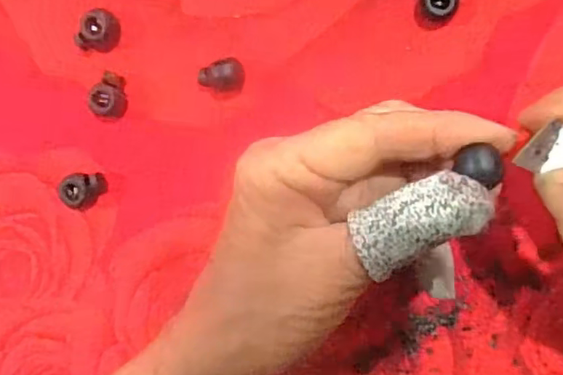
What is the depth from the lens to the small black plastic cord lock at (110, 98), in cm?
24.8
